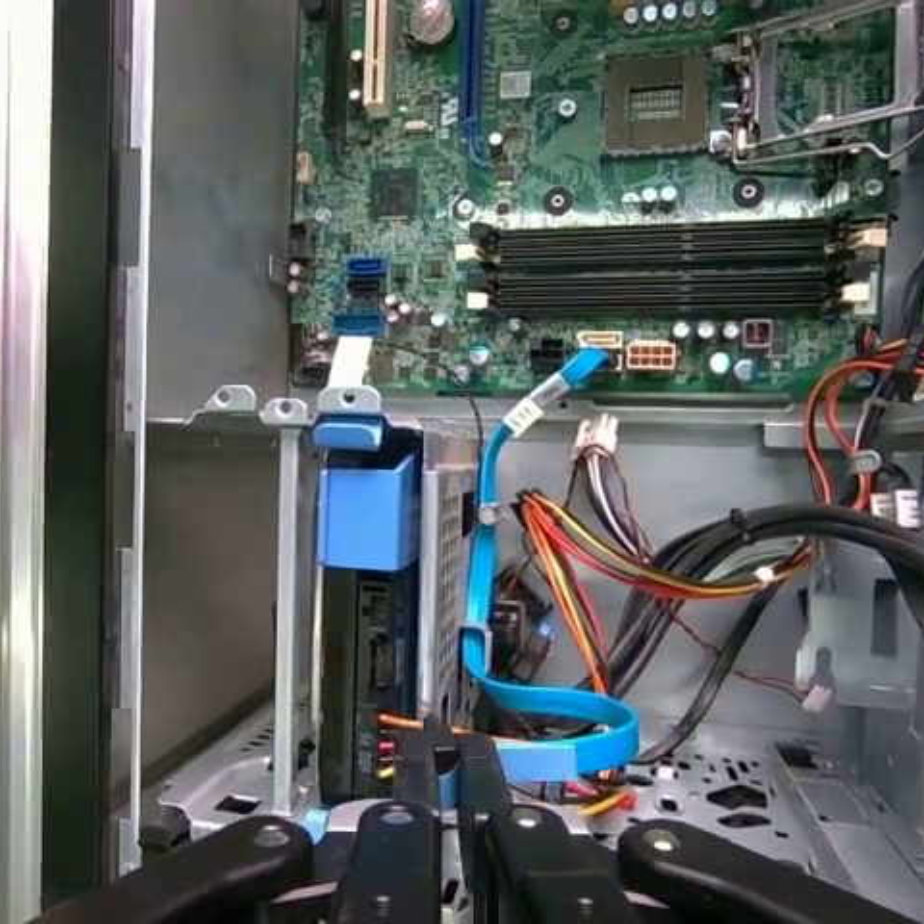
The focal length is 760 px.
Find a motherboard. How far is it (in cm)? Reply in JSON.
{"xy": [536, 181], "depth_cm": 32.5}
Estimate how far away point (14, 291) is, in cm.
41.7
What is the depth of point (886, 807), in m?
0.27
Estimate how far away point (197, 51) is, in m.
0.28
